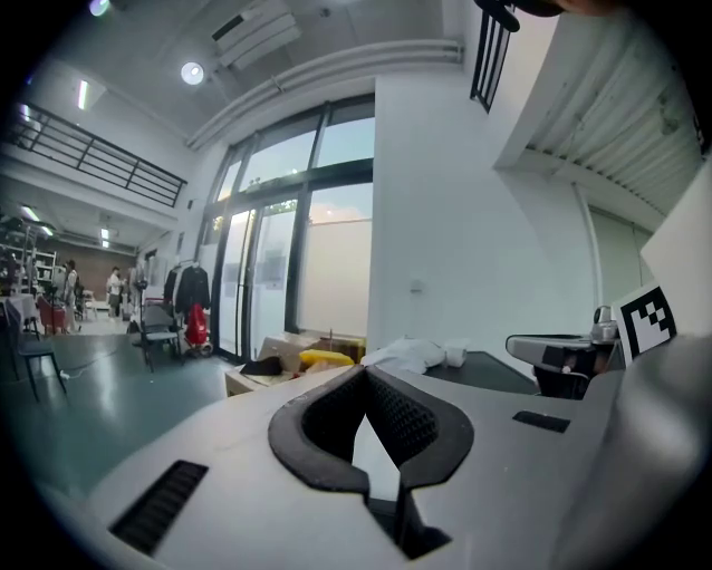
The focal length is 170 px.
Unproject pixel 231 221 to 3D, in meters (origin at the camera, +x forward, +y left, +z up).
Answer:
(2.384, 2.107, 1.059)

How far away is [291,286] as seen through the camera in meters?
1.89

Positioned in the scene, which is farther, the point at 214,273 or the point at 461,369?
the point at 214,273

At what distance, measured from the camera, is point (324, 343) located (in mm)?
1519

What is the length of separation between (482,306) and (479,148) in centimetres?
150.0

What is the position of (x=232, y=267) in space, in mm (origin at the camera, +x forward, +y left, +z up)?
(2258, 1887, 262)

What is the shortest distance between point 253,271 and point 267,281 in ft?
1.00

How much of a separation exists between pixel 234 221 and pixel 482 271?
11.032ft

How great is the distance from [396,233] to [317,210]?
1141mm

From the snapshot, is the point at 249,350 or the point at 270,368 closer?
the point at 270,368

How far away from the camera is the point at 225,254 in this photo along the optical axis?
2.34m

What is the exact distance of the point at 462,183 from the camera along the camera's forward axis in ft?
3.84

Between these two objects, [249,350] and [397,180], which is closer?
[397,180]

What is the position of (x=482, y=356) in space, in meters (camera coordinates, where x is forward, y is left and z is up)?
(0.677, -0.617, -0.356)

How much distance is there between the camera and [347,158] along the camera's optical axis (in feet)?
6.18

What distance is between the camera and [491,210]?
3.587 ft

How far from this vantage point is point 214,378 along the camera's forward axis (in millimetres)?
1557

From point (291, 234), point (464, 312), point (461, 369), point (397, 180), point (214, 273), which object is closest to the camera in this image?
point (461, 369)

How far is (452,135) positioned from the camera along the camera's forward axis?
1200mm

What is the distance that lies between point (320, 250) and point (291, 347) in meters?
1.07

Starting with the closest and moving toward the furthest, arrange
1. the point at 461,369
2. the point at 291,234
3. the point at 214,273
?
the point at 461,369
the point at 291,234
the point at 214,273

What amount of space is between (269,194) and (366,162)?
1455 mm

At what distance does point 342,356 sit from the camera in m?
1.05
